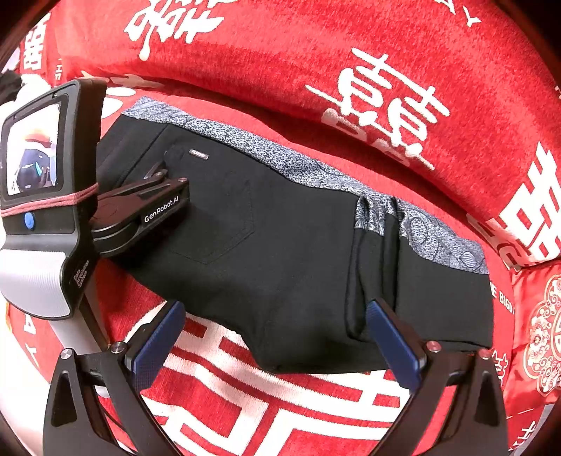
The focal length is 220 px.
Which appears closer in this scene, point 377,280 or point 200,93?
point 377,280

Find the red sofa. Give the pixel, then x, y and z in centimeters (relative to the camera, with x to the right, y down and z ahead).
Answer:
(316, 63), at (4.9, -21.0, 19.1)

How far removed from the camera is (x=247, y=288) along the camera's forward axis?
17.8cm

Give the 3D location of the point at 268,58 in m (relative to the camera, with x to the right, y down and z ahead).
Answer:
(-0.008, -0.219, 0.192)

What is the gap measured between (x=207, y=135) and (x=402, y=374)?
25.0cm

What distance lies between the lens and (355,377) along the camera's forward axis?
158 millimetres

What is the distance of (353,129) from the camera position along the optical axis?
0.234m

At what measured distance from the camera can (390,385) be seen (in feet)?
0.512

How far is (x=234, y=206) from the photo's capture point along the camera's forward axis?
20.1 cm

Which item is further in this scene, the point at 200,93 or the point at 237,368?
the point at 200,93

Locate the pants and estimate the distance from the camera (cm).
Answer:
[288, 253], 19.7 cm

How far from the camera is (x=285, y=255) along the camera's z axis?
196mm

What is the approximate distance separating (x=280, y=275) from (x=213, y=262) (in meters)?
0.059

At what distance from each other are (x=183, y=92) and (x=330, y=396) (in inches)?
17.77

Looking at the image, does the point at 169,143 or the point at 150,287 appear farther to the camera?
the point at 169,143

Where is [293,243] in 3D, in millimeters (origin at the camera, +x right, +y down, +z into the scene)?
(17, 4, 202)

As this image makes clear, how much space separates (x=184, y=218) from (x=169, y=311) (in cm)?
10.7

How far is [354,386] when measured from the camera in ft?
0.508

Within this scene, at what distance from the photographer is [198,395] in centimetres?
15.4
